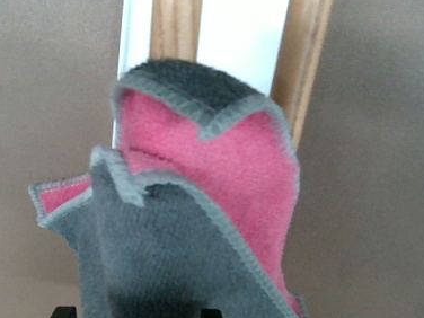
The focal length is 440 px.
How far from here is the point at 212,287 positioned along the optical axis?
0.490 ft

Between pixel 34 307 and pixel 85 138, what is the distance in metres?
0.137

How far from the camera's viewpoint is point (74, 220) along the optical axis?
22.2 centimetres

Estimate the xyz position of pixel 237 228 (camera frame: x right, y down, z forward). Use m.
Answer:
(0.008, 0.024, 0.151)

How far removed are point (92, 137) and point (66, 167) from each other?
28 mm

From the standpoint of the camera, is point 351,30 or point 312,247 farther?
point 312,247

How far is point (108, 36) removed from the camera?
0.254 m

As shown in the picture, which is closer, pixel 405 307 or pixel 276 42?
pixel 276 42

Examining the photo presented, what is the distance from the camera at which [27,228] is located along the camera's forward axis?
28.7cm

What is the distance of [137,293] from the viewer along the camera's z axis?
0.144 metres

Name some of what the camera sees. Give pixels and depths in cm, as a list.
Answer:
- cloth [183,243]: 13.9 cm

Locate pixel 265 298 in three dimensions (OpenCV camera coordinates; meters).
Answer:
(0.019, 0.051, 0.159)

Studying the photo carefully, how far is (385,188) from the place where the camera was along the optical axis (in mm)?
291

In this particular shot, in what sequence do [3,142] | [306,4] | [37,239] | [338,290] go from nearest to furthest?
[306,4] → [3,142] → [37,239] → [338,290]

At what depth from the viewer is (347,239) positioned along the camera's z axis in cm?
30.0

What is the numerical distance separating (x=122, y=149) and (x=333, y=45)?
0.561 feet

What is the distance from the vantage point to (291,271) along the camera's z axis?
30.6 centimetres

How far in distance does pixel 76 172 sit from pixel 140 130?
0.160 metres
